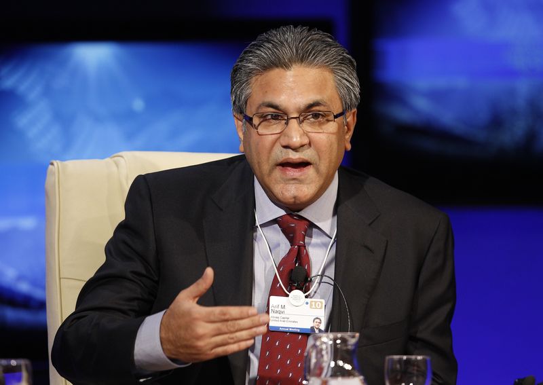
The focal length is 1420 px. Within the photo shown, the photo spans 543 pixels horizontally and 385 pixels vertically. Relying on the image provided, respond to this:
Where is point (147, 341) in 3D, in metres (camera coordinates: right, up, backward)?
(-0.30, -0.37, -3.50)

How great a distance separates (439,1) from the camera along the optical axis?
7.93m

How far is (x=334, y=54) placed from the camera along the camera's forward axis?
4422 mm

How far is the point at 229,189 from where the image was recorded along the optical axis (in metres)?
4.64

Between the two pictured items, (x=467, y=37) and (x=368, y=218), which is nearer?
(x=368, y=218)

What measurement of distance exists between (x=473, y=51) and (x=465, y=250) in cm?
111

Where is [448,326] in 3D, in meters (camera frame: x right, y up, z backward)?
(0.55, -0.42, -4.46)

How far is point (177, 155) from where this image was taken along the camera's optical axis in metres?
4.98

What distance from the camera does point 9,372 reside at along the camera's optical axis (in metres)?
2.72

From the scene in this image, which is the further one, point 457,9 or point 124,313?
point 457,9

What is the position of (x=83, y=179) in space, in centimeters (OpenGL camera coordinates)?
(-60, 4, -451)

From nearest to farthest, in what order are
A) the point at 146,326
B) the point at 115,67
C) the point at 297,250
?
the point at 146,326 → the point at 297,250 → the point at 115,67

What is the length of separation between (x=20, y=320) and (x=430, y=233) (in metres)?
3.59

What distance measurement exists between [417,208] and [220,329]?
1705 millimetres

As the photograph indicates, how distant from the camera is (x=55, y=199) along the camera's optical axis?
442 centimetres

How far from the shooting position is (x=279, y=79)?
14.2 ft

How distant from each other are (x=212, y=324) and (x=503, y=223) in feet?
16.6

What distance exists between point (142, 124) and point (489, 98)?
1.92m

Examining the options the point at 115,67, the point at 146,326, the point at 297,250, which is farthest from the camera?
the point at 115,67

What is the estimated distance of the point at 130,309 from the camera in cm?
412

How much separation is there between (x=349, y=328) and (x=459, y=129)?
392cm

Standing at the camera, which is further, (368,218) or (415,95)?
(415,95)

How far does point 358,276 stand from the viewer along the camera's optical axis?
14.1ft
